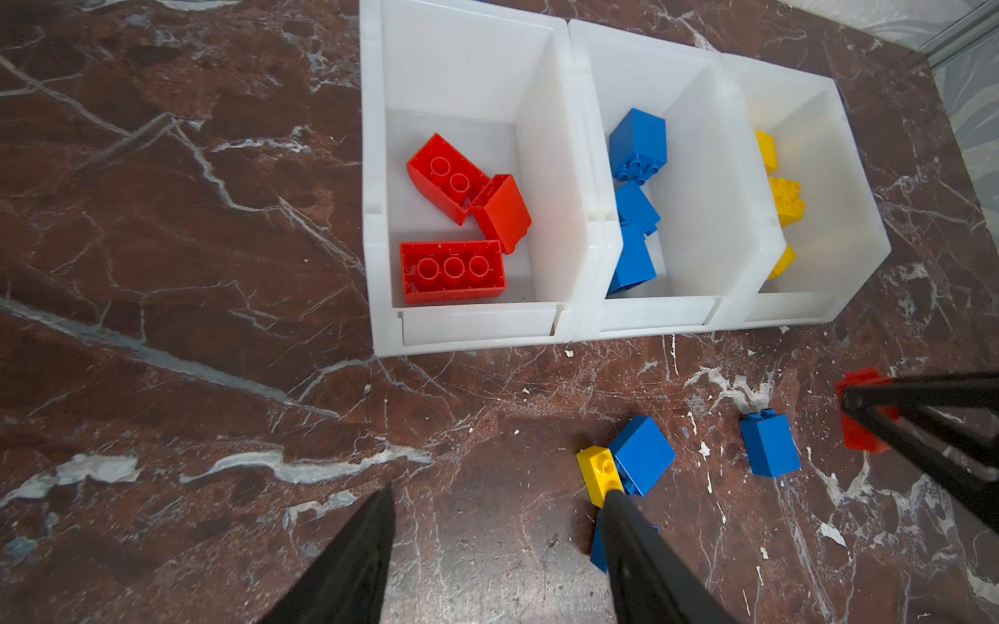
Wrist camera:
(1) Someone who gets it wrong says the blue brick at 643,453 is on which side of the gripper in the camera view, left or right?
A. right B. left
Solution: B
(2) If the arms must not cross, with one working from the image's left and the other from its right, which object goes to the left arm, the yellow brick at 594,460 or the blue lego at 771,449?
A. the yellow brick B. the blue lego
Solution: A
(3) After a vertical flip (top swapped with bottom), which half of the image would the blue lego at 771,449 be in, right or left?
A. right B. left
Solution: A
